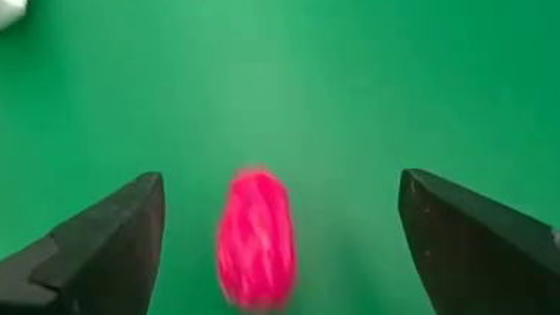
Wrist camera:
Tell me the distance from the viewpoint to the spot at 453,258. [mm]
89

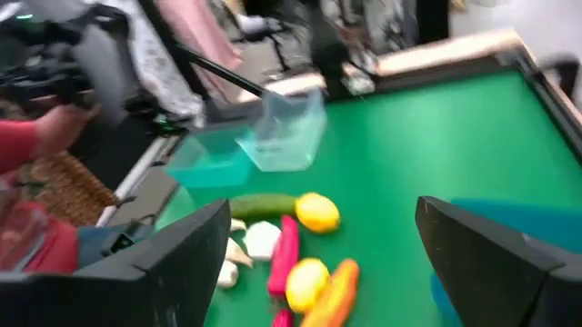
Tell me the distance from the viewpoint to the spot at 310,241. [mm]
465

